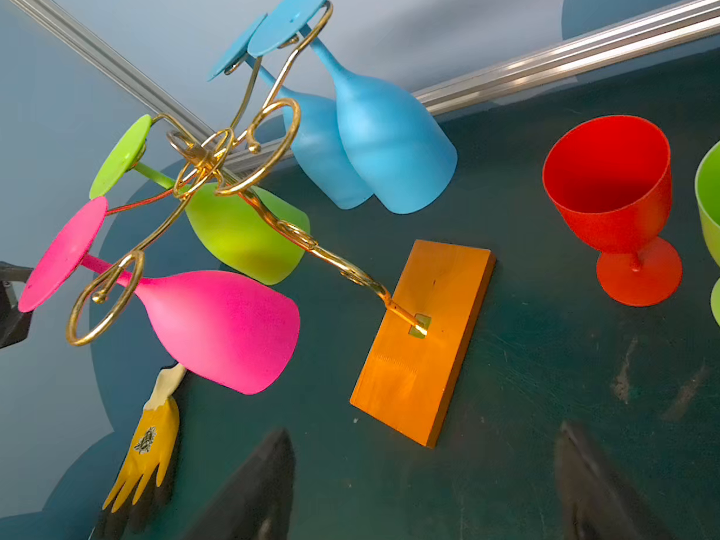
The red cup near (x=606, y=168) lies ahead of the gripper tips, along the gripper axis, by twenty-six centimetres.
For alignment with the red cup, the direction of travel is right.
